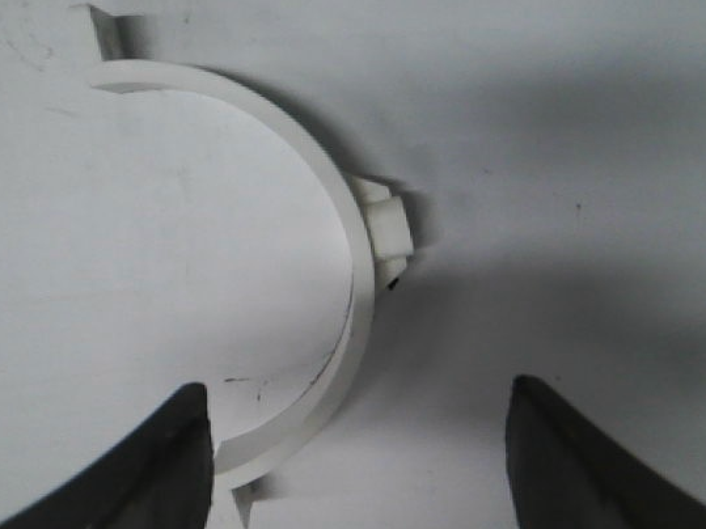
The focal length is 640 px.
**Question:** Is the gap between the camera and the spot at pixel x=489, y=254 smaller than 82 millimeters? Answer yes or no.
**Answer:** No.

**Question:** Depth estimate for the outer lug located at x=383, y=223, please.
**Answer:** Somewhere near 184 millimeters.

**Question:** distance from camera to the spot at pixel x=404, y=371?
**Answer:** I'd say 203 millimeters.

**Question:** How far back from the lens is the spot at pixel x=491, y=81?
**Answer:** The camera is 190 millimeters from the spot at pixel x=491, y=81.

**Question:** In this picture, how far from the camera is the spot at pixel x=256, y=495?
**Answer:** Roughly 208 millimeters.

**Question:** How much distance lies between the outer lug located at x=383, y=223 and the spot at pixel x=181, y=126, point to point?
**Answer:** It comes to 66 millimeters.

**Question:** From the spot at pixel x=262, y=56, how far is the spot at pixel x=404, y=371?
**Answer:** Around 104 millimeters.

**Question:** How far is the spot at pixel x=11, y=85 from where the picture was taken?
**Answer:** Maybe 187 millimeters.

